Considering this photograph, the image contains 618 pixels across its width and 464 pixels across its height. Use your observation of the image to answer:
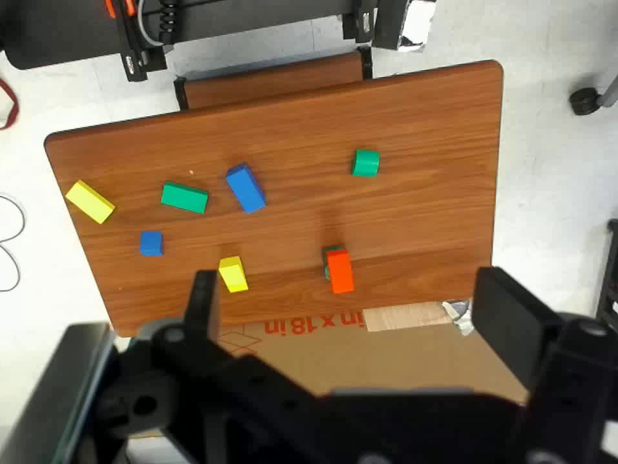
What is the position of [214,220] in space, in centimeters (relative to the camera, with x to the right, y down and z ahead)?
(-13.6, -1.7, 66.8)

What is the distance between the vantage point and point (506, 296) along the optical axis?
0.146 metres

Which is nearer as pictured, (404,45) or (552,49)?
(404,45)

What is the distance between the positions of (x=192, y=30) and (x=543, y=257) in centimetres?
140.8

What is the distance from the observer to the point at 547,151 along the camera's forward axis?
1.419 m

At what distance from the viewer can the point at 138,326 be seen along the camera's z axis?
75.2 centimetres

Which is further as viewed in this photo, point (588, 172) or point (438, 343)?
point (588, 172)

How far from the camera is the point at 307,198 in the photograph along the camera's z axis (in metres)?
0.659

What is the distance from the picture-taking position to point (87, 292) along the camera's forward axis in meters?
1.638

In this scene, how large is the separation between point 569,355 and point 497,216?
4.934ft

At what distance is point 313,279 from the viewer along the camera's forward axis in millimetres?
721

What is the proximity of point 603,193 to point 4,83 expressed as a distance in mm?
1784

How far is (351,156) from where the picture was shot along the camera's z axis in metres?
0.634

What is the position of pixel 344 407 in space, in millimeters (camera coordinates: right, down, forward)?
(7, 33, 89)

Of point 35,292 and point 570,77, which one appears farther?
point 35,292

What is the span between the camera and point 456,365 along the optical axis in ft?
2.520

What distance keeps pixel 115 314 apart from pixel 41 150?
915 millimetres

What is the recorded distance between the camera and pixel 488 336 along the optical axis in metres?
0.157

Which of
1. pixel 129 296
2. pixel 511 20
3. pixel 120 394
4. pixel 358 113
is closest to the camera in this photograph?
pixel 120 394

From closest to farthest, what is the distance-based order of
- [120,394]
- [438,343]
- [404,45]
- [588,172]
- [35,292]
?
[120,394] < [404,45] < [438,343] < [588,172] < [35,292]

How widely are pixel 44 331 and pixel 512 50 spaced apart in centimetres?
180.6

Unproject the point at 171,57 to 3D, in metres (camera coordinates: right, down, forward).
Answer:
(-0.371, -0.472, 1.249)
